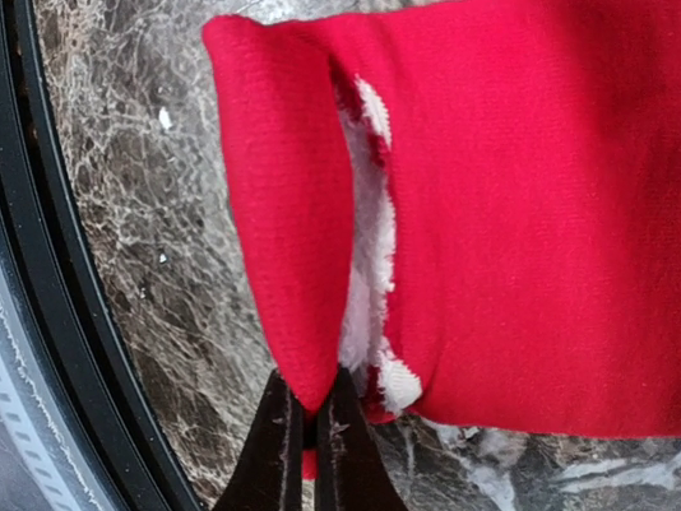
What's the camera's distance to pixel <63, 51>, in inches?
3.8 inches

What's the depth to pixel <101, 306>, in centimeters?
11.5 centimeters

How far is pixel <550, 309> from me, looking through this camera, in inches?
2.7 inches

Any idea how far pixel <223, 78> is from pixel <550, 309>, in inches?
2.6 inches

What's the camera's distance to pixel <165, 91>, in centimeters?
8.9 centimeters

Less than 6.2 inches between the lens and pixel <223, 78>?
Yes

